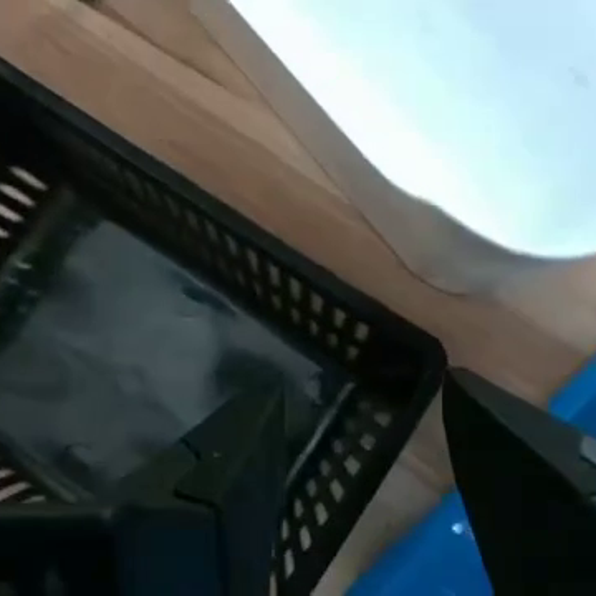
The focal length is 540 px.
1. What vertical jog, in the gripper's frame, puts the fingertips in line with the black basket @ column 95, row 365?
down 3.0 cm
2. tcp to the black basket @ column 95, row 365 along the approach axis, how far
about 6.7 cm
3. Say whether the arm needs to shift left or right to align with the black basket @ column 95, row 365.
left
